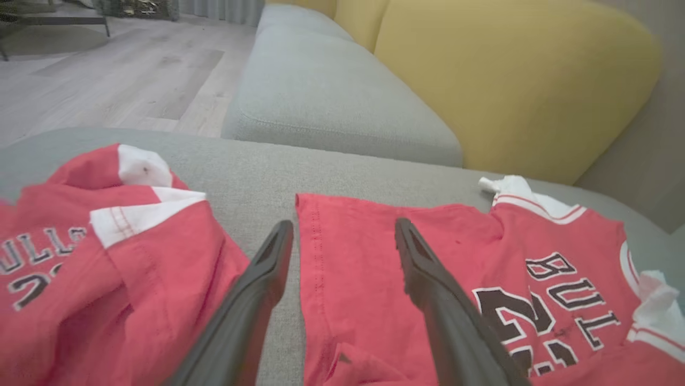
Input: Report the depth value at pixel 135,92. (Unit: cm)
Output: Around 116.5 cm
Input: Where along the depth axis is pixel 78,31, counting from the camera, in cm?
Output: Around 164.0 cm
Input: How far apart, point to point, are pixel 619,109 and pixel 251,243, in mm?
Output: Around 795 mm
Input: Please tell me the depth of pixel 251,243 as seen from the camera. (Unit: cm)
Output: Around 21.6 cm
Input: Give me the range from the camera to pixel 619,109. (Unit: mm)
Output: Around 542 mm
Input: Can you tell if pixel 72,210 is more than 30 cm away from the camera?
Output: No
